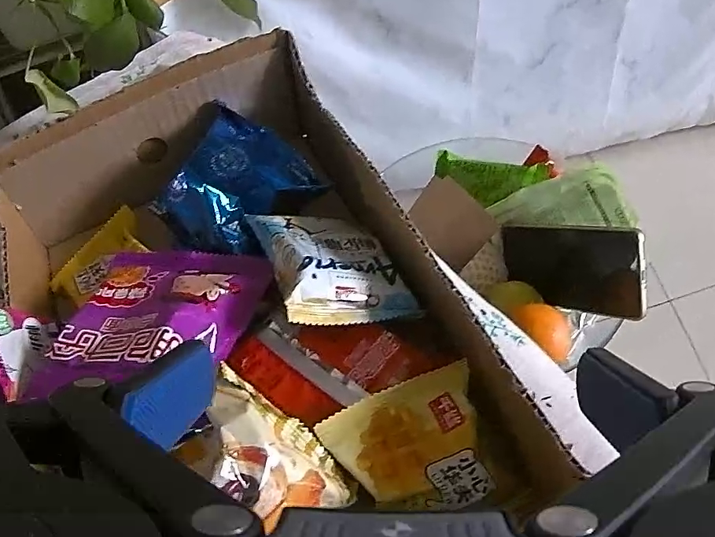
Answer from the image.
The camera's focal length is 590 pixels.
width of the phone at <576, 267>?
Options: 28.2 centimetres | 56.6 centimetres | 7.0 centimetres | 14.0 centimetres
7.0 centimetres
The purple packet at <160, 299> and the blue foil packet at <239, 171>: which of them is farther from the lens?
Options: the purple packet | the blue foil packet
the blue foil packet
Can you tell how far the phone at <576, 267> is from the camera?
Options: 28.5 centimetres | 47.9 centimetres
47.9 centimetres
